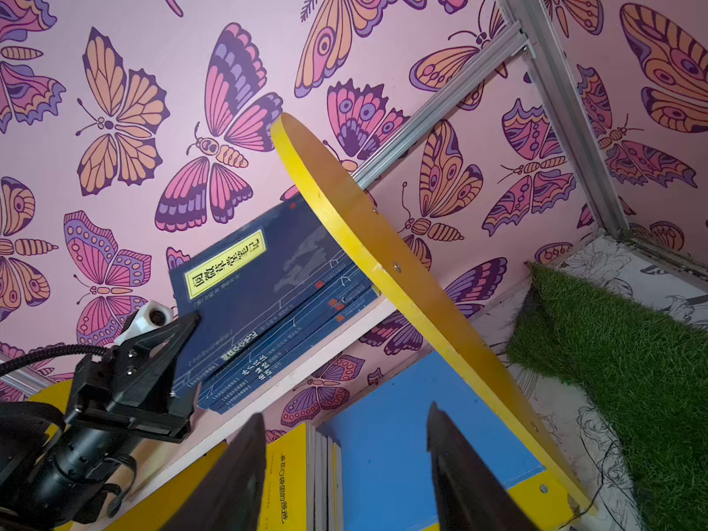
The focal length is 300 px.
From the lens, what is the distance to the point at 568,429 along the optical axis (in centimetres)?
44.3

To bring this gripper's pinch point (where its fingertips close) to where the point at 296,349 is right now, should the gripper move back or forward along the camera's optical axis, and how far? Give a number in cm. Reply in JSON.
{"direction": "forward", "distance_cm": 13.7}

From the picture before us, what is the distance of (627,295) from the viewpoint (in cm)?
49.8

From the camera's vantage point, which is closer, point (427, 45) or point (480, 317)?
point (427, 45)

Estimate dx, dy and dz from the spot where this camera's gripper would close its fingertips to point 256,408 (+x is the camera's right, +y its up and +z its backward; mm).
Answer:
(-80, -63, -154)

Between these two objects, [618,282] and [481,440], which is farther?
[618,282]

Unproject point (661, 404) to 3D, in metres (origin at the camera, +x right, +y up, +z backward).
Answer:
(0.357, -0.150, -0.358)

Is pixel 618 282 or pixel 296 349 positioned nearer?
pixel 296 349

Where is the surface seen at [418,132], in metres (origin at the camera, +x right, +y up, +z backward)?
(0.104, 0.201, -0.485)

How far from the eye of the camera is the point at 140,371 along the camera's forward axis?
24.6 centimetres

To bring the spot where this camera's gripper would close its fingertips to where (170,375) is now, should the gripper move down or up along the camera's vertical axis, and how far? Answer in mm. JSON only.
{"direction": "down", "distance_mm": 43}

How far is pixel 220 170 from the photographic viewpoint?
1.769 ft

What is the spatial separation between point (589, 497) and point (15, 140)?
99.0 cm

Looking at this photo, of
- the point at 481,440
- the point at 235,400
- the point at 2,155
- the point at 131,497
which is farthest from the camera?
the point at 2,155

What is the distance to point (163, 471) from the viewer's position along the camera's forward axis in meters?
0.285

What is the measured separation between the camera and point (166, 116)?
0.494 meters

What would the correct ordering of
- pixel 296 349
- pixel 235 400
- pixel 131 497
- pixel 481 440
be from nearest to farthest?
pixel 296 349, pixel 235 400, pixel 131 497, pixel 481 440

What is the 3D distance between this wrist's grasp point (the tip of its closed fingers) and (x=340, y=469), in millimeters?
458

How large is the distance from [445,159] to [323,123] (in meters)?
0.229

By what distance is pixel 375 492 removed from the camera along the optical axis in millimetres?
422

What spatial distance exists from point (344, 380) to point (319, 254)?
62.5 cm

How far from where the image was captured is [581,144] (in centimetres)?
53.2

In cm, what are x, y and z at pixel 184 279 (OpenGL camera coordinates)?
(-16.5, -1.2, -28.7)

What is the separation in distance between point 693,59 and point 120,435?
635mm

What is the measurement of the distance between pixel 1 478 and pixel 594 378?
629mm

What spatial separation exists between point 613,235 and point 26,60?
3.522 ft

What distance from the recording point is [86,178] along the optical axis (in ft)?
1.735
